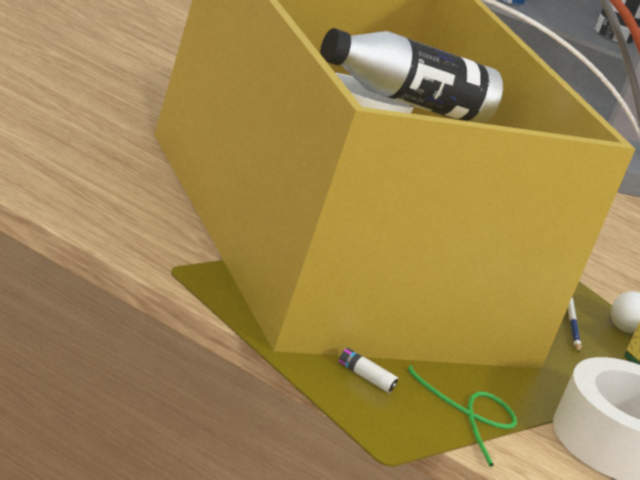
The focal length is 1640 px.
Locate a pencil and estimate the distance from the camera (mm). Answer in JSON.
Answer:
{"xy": [574, 326], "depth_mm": 1519}

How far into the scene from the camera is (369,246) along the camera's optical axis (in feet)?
4.282

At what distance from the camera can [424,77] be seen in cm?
142.4

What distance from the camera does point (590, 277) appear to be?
1650 millimetres

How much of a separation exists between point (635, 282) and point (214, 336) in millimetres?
524

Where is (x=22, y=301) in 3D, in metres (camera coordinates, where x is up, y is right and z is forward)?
(-0.102, -0.491, 2.700)

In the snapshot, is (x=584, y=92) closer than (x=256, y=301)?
No

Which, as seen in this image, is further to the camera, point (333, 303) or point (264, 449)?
point (264, 449)

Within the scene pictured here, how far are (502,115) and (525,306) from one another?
21.2 centimetres

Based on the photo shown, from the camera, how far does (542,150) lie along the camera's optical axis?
4.312 feet

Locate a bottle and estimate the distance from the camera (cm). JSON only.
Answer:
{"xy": [416, 74], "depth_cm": 142.0}

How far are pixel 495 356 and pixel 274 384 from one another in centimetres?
20.6

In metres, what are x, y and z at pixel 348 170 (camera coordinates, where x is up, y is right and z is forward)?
(0.054, 0.022, 1.260)

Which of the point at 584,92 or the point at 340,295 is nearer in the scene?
the point at 340,295

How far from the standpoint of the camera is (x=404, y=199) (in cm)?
129.3

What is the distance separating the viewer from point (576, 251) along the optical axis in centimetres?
138.4

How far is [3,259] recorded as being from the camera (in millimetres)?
2801

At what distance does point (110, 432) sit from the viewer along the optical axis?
2450 millimetres

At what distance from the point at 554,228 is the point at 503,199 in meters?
0.062
